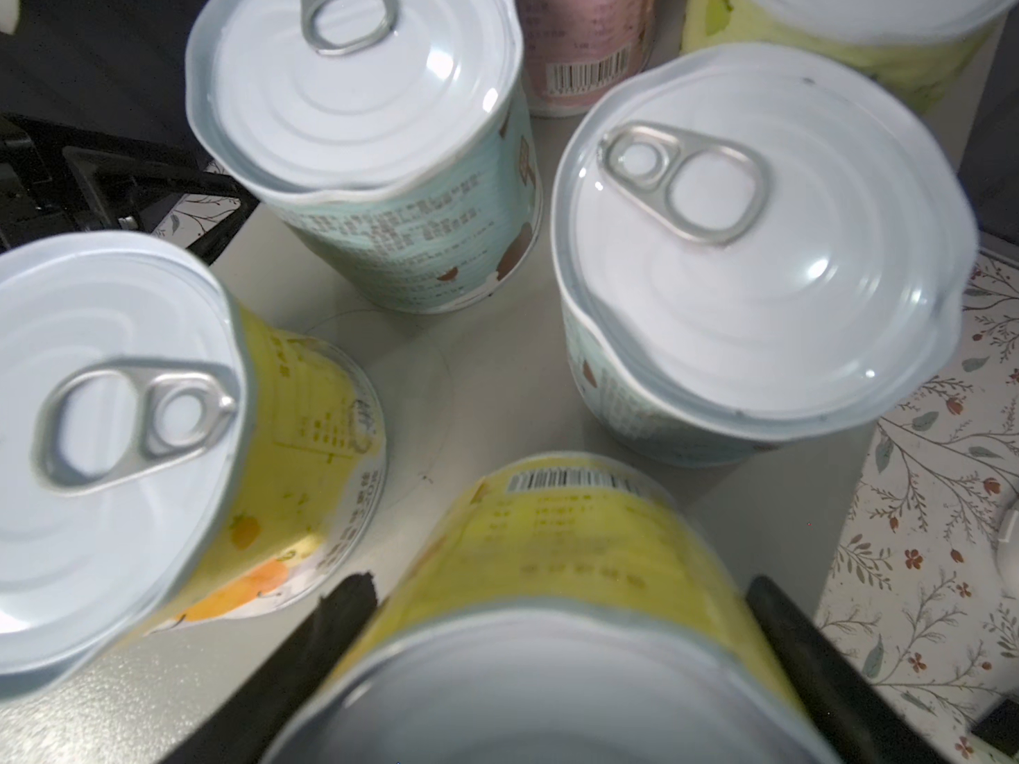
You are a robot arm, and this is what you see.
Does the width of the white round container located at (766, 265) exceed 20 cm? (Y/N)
N
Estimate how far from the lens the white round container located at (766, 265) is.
8.4 cm
